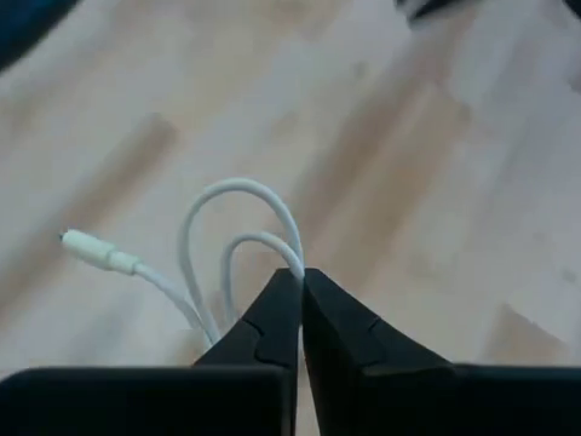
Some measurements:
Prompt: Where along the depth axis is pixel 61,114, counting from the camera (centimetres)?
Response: 29.6 cm

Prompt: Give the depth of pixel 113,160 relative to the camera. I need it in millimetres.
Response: 289 mm

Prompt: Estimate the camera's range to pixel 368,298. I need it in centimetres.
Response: 28.0 cm

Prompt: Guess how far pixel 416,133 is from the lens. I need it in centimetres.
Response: 34.1 cm

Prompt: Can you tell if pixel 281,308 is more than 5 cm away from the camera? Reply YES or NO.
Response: YES

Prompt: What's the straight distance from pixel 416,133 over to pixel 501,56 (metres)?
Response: 0.138 m

